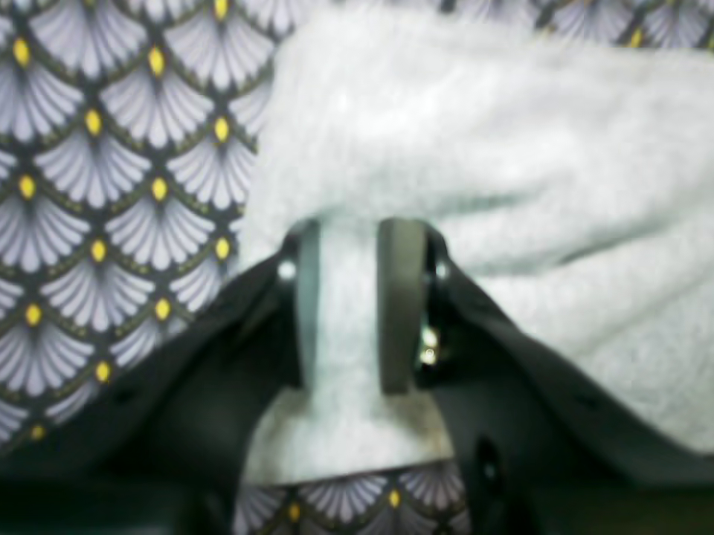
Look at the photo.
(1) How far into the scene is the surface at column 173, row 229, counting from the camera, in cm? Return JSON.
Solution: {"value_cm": 13.3}
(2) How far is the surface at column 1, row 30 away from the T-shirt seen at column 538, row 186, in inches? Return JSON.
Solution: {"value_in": 6.6}
